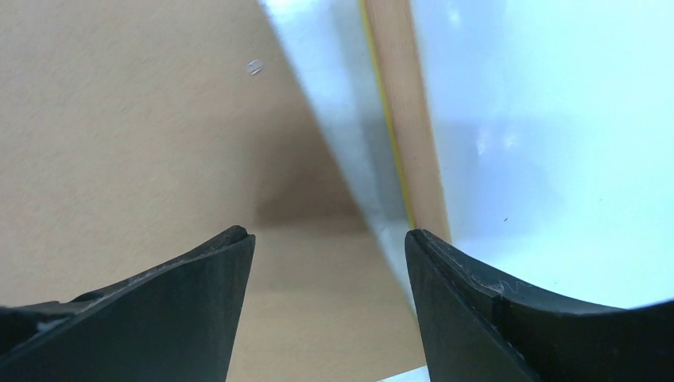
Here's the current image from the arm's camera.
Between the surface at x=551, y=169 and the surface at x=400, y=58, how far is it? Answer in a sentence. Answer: I'd say 3.5 in.
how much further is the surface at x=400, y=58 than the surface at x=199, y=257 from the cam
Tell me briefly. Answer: Estimated 1.3 in.
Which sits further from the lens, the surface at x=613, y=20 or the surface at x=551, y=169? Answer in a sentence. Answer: That's the surface at x=551, y=169.
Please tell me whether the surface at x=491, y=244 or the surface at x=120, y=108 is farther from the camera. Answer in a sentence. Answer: The farther one is the surface at x=491, y=244.
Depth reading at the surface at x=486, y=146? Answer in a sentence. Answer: I'd estimate 6.0 in.
